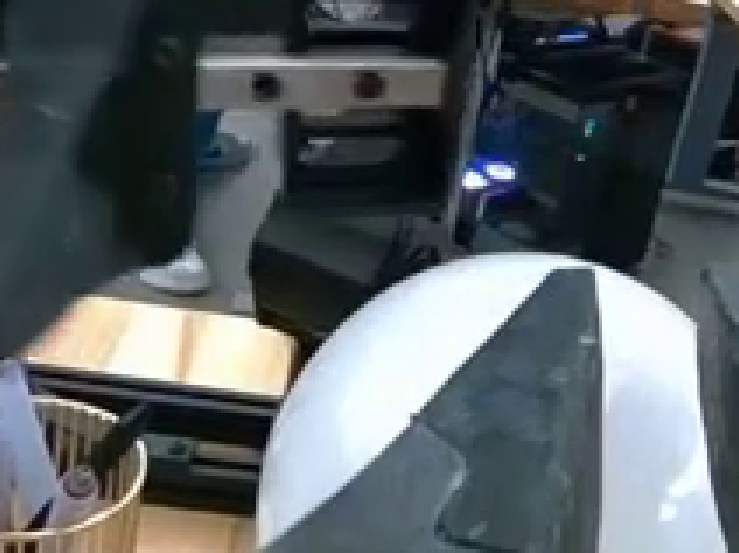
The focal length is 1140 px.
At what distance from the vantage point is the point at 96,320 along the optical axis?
2.255 ft

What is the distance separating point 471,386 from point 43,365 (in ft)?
1.836

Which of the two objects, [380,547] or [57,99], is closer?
[380,547]

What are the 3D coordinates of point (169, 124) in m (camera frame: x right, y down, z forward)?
(-0.032, -0.026, 0.192)

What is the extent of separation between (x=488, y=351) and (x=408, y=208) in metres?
0.154

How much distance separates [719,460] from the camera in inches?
3.90

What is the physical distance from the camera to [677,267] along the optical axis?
2.666 meters

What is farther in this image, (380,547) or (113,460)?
(113,460)

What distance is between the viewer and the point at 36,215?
149 millimetres

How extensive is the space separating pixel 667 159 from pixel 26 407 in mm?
2330

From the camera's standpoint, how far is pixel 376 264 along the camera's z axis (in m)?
0.492

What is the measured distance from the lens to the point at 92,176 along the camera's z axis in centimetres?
16.9

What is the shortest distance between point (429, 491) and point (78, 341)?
0.620 metres

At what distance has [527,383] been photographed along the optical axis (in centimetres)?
7.9

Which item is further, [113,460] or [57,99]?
[113,460]

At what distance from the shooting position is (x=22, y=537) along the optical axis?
0.386 meters

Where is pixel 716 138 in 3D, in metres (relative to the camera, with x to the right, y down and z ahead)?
(0.938, -0.371, 2.957)

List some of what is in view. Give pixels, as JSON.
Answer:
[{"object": "white globe", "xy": [358, 446]}]
